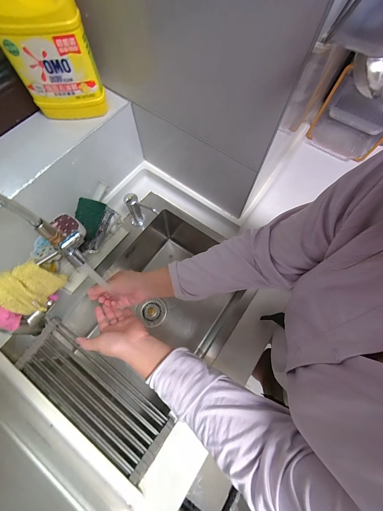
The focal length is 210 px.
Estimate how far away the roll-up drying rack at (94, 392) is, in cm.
49.4
